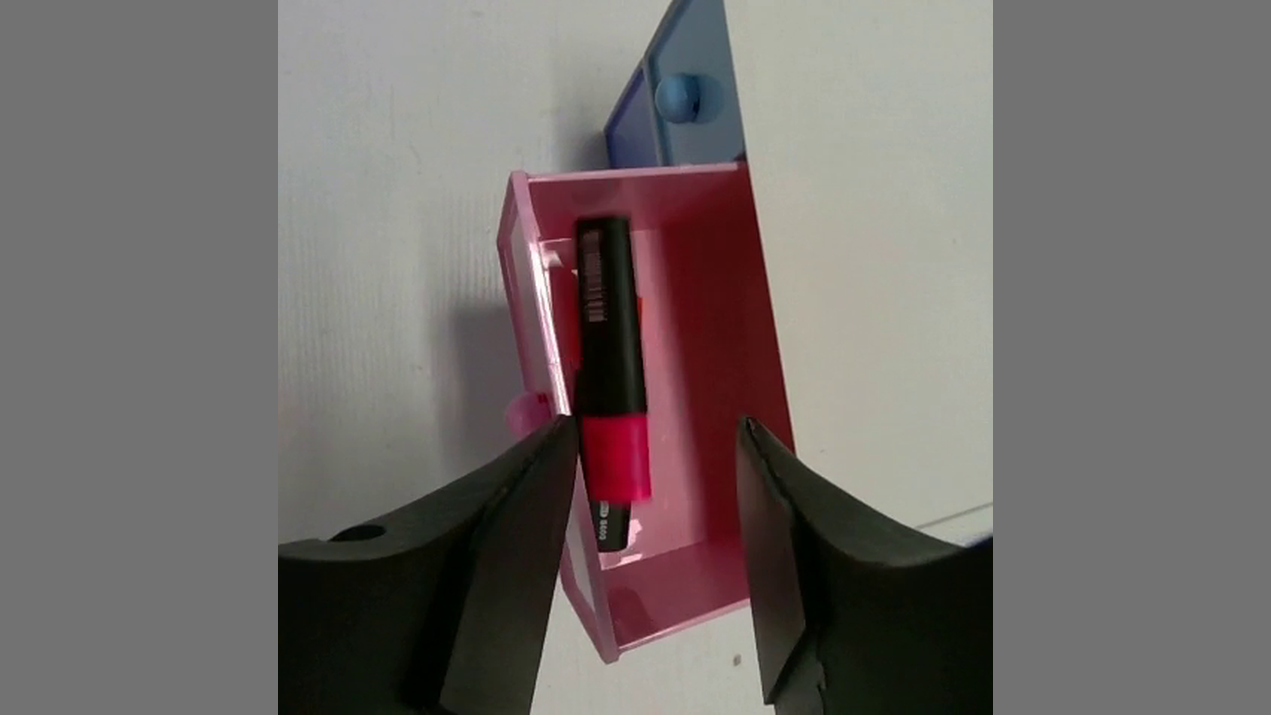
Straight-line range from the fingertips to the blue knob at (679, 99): 14.6 centimetres.
